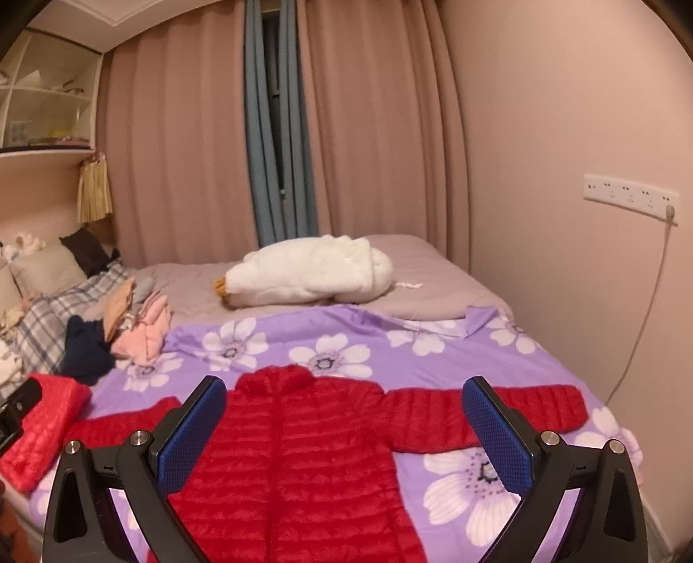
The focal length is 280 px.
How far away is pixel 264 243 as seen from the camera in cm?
147.5

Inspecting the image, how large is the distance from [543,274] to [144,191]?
2.15m

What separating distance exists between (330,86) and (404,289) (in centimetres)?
117.2

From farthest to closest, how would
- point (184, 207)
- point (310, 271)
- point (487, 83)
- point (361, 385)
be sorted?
point (184, 207)
point (487, 83)
point (310, 271)
point (361, 385)

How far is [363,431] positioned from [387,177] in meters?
1.32

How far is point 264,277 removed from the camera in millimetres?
842

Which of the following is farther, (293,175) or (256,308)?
(293,175)

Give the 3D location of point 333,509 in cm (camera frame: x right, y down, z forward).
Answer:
(-1.8, 32.1, 29.5)

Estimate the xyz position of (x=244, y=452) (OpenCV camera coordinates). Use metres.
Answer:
(-0.180, 0.297, 0.395)

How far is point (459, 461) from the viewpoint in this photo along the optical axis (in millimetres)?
356

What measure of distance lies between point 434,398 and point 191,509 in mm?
486

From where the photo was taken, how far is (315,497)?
31.3 cm

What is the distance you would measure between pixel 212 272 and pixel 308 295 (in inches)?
29.24

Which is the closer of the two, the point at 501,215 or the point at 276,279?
the point at 276,279

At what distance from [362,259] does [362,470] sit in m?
0.61

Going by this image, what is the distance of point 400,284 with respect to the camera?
93.3 cm

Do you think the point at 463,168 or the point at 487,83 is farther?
the point at 463,168

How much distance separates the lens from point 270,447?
1.338 ft

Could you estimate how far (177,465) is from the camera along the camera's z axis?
0.06 metres

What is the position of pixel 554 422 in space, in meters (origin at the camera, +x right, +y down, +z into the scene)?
(0.377, 0.247, 0.348)

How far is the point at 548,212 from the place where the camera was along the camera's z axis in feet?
2.91

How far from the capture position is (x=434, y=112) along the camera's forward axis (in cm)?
132.4

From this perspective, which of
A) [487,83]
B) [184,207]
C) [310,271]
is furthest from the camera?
[184,207]
